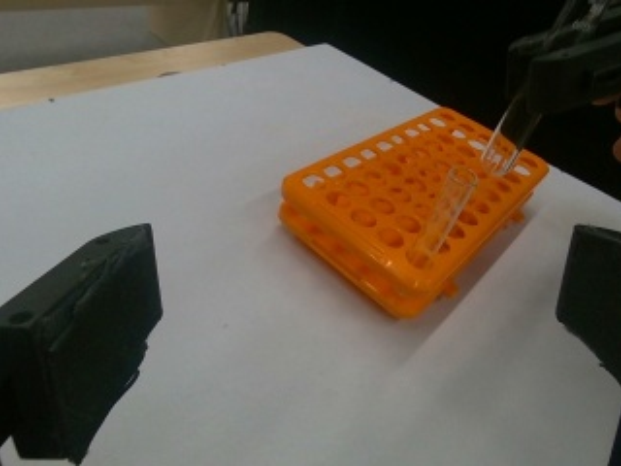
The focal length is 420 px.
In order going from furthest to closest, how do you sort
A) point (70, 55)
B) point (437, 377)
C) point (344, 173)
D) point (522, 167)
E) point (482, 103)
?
point (70, 55)
point (482, 103)
point (522, 167)
point (344, 173)
point (437, 377)

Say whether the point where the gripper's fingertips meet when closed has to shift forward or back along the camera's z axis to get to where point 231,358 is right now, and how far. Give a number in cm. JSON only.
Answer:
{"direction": "forward", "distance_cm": 12.9}

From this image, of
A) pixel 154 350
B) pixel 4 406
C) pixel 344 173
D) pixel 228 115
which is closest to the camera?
pixel 4 406

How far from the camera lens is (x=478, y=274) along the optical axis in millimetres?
333

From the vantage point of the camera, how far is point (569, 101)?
6.58 inches

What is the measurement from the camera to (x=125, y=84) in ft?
1.414

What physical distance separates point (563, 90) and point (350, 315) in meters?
0.176

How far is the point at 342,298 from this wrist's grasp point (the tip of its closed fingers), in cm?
18.3

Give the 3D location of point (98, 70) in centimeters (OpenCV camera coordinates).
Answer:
(-24.2, -18.5, 47.9)

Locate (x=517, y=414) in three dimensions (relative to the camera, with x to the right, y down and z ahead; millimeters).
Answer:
(125, 110, 252)

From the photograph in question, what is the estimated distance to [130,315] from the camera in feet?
0.264

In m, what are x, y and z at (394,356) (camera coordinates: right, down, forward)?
(0.053, 0.077, 0.264)

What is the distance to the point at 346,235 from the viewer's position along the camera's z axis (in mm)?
267

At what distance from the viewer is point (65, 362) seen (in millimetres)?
63

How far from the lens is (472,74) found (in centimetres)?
103.0

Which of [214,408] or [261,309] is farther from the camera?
[261,309]

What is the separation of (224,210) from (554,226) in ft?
1.017

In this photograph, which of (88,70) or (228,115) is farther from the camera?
(88,70)

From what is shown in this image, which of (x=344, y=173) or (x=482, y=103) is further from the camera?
(x=482, y=103)

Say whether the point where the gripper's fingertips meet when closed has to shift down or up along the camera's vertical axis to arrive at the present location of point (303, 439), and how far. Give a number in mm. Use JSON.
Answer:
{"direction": "down", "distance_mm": 104}

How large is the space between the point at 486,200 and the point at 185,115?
0.940 feet

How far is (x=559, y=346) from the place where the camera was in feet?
0.971

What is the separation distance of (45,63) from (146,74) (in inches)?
59.86

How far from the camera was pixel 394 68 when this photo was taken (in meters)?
1.200

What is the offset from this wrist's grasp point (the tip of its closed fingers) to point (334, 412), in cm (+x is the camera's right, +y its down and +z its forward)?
(0.3, 9.6, 11.9)

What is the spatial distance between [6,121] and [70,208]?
126mm

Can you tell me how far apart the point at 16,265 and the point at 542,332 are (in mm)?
354
